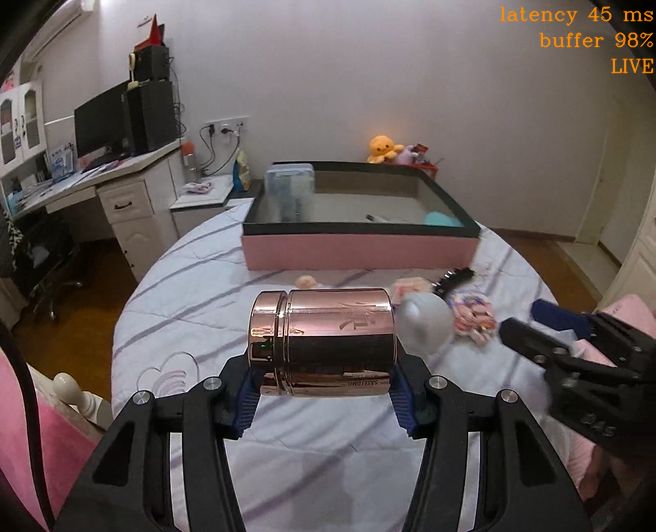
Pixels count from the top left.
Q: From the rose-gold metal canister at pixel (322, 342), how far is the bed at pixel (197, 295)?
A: 7.7 inches
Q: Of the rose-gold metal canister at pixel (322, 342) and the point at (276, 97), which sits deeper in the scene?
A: the point at (276, 97)
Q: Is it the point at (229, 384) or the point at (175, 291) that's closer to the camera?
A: the point at (229, 384)
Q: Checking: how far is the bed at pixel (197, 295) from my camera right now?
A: 9.3 inches
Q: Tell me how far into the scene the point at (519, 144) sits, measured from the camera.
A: 49.2 inches
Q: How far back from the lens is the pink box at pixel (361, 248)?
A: 10.3 inches
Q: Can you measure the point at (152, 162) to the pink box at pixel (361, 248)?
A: 42.8 inches
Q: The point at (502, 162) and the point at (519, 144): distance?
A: 8.9 inches
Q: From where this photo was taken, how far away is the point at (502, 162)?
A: 53.2 inches
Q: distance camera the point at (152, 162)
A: 33.6 inches
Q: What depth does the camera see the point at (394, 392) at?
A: 3.5 inches
